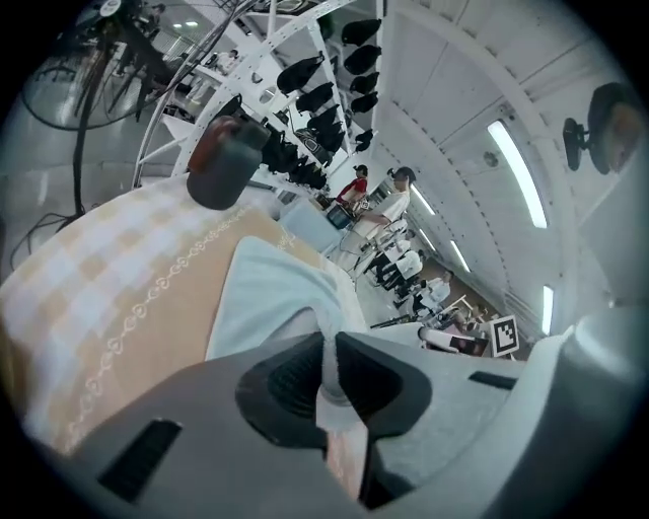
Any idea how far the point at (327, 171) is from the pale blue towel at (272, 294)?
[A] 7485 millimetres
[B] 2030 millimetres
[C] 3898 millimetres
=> B
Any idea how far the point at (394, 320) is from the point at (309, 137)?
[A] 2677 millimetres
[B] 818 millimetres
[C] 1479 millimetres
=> A
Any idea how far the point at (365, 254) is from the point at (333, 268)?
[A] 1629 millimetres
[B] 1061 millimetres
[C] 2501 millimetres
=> B
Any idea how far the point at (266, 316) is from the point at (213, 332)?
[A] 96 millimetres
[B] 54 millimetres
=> A
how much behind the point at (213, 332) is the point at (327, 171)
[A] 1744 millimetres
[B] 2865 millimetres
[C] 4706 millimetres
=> A
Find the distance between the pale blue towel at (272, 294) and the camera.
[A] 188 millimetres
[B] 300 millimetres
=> B
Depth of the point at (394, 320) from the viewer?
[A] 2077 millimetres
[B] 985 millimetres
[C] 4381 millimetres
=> A
